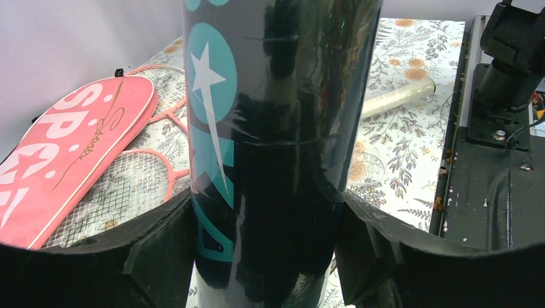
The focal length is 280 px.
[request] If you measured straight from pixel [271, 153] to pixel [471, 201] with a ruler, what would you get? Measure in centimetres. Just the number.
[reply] 34.6
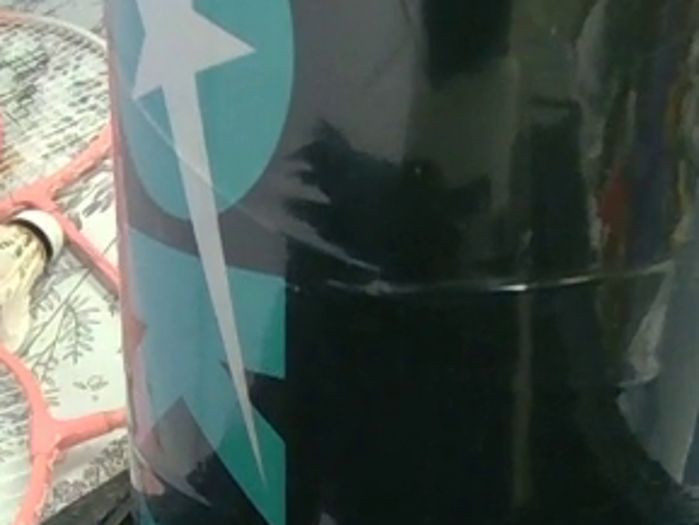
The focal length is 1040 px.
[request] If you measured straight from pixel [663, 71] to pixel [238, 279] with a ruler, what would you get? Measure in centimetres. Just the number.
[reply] 3.7
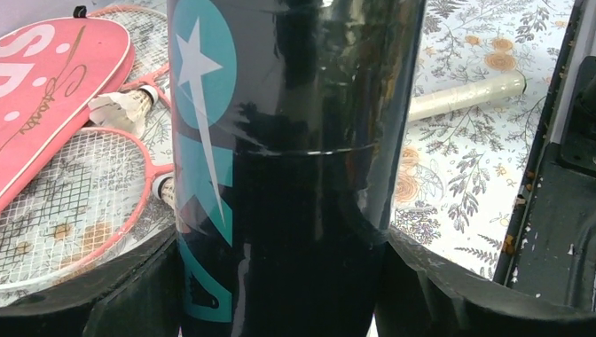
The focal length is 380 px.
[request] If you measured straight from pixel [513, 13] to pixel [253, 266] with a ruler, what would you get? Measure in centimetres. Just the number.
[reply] 65.1
